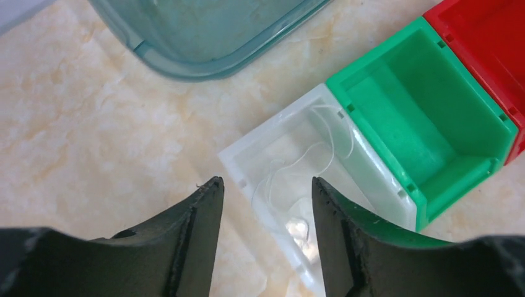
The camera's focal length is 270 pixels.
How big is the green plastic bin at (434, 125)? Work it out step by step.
True span ~ 18.0 cm
Edges: (377, 47), (473, 188)
Span in the image = sqrt((473 - 377)**2 + (188 - 47)**2) = 171 px
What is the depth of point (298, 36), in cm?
33.9
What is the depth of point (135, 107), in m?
0.327
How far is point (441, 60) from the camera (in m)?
0.257
